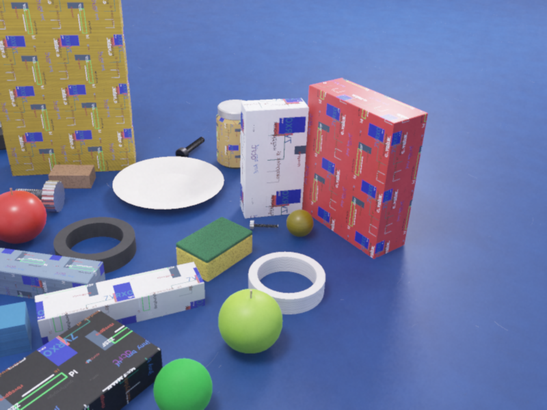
Between the plate at (168, 182) and the surface at (298, 212), the distance is 25.7 cm.
Seen from the camera, the ball at (299, 223) lies at a depth of 82.9 cm.
Between the sponge at (215, 247) and the bolt at (50, 195), the distance is 28.2 cm.
The range from the camera to the bolt at (50, 195) is 86.0 cm.
In camera coordinates, the plate at (168, 182) has a depth of 97.4 cm.
Depth comparison of the sponge at (215, 247) and the surface at (523, 9): the farther is the surface at (523, 9).
Going straight from the ball at (299, 223) to the surface at (304, 205) covers 8.6 cm.
From the lens, the surface at (68, 247) is about 79.7 cm away.
